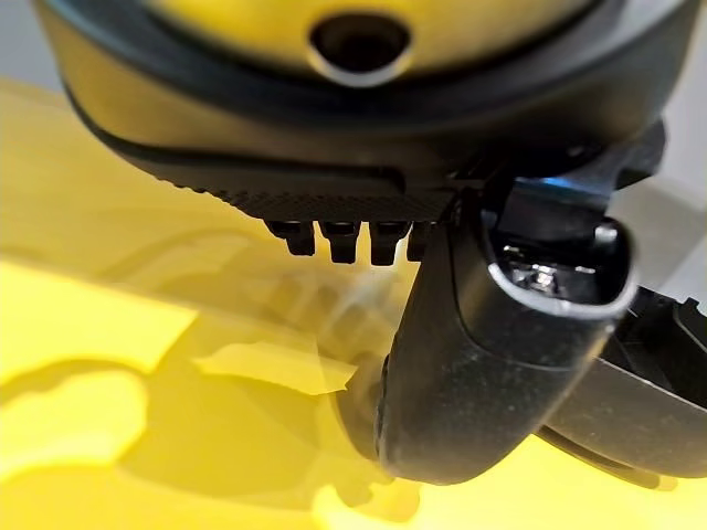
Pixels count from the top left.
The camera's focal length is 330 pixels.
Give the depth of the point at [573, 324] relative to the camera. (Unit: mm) 60 millimetres
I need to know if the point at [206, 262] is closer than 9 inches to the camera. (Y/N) Y
